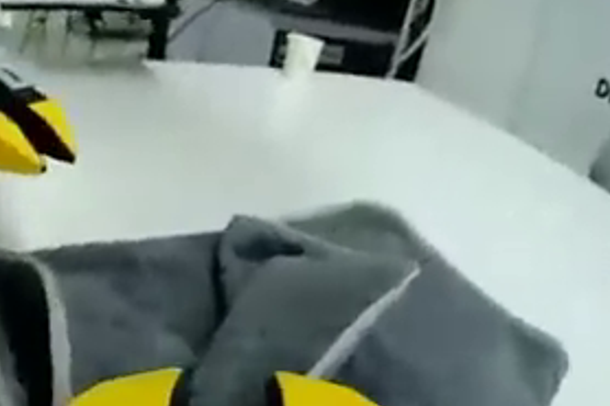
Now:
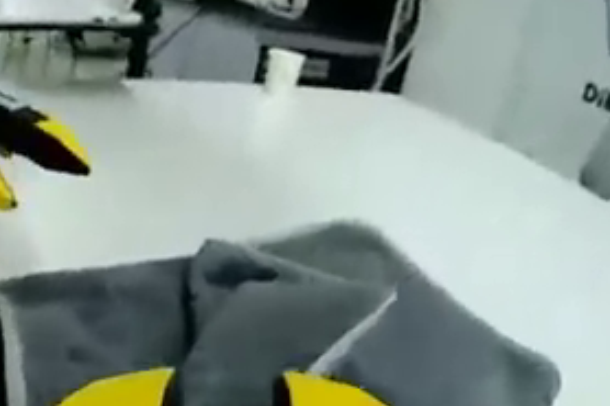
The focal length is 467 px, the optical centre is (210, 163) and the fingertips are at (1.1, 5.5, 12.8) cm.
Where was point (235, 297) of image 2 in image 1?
[264, 271]
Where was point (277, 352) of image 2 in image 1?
[306, 323]
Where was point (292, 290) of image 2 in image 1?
[318, 266]
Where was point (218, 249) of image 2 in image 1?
[247, 224]
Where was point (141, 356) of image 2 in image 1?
[175, 326]
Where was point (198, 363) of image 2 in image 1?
[233, 330]
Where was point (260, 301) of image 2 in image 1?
[287, 276]
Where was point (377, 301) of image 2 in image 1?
[400, 276]
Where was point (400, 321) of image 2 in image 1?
[419, 298]
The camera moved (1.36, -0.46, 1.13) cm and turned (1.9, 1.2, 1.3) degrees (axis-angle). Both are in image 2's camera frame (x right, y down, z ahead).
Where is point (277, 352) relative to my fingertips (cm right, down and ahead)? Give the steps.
In image 1: (306, 323)
Lens distortion: large, but it has little effect on this depth
With the camera's turn undone = (306, 323) rotated by (-1.9, -1.2, -1.3) degrees = (301, 338)
Shift in x = 301 - 277 = 24 px
Pixels from centre = 301 - 210 = 91 px
Depth = (focal length × move right - pixels from centre × move ahead) / shift = (467 × 1.36 - 91 × 1.13) / 24 = (635.12 - 102.83) / 24 = 532.29 / 24 = 22.2 cm
Right of the camera ≈ 3.4 cm
Down from the camera ≈ 9.6 cm
From the fingertips = (right, down, depth) - fingertips = (3.4, 9.6, 22.2) - (1.1, 5.5, 12.8) = (2.3, 4.1, 9.4) cm
Would closing now pinch that exact spot? no
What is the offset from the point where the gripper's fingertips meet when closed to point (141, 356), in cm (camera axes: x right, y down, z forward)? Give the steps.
In image 1: (175, 326)
Lens distortion: large, but it has little effect on this depth
With the camera's turn undone = (175, 326) rotated by (-1.9, -1.2, -1.3) degrees = (169, 345)
Shift in x = 169 - 141 = 28 px
Pixels from centre = 169 - 210 = -41 px
Depth = (focal length × move right - pixels from centre × move ahead) / shift = (467 × 1.36 - (-41) × 1.13) / 28 = (635.12 - (-46.33)) / 28 = 681.45 / 28 = 24.3 cm
Right of the camera ≈ -3.8 cm
Down from the camera ≈ 10.8 cm
From the fingertips = (right, down, depth) - fingertips = (-3.8, 10.8, 24.3) - (1.1, 5.5, 12.8) = (-4.9, 5.3, 11.5) cm
Would closing now pinch that exact spot? no
